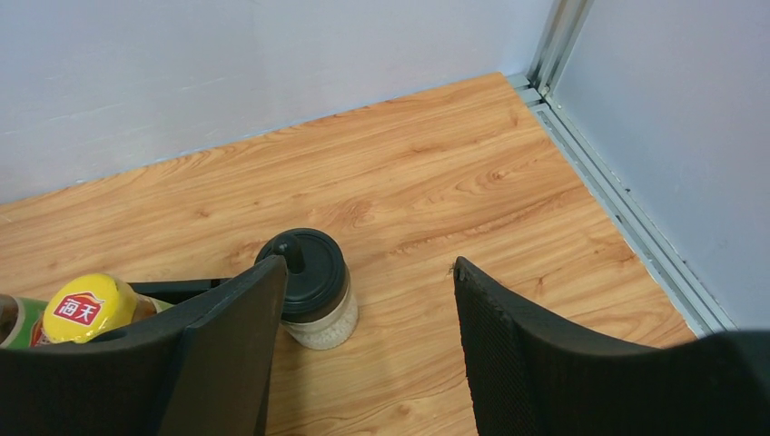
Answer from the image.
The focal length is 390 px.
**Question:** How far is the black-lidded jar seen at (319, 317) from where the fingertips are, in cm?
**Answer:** 13.0

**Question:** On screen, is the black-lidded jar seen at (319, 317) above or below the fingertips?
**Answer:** below

